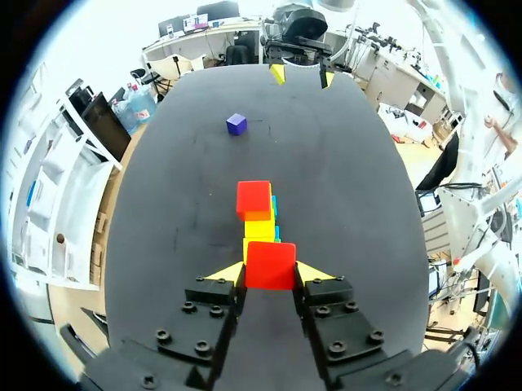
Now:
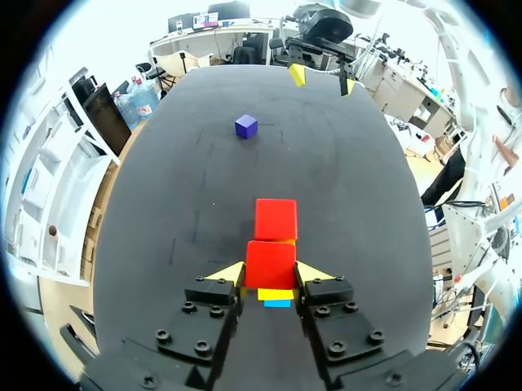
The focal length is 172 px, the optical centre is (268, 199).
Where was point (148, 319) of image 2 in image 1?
[155, 307]
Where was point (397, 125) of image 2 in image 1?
[393, 112]
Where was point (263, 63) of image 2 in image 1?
[256, 59]
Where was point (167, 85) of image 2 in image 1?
[163, 88]
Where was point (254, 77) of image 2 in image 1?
[242, 77]
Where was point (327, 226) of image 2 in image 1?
[315, 211]
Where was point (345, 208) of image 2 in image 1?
[332, 194]
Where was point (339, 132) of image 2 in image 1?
[326, 123]
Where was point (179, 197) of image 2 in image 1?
[179, 193]
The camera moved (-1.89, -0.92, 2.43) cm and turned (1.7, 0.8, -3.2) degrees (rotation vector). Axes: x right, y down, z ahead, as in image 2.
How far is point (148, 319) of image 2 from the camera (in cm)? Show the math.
Same point in image 1: (155, 307)
Lens distortion: too large to triangulate
Estimated depth ≈ 16.2 cm
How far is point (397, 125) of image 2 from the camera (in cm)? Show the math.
Same point in image 1: (393, 112)
Lens distortion: too large to triangulate
Estimated depth ≈ 137.3 cm
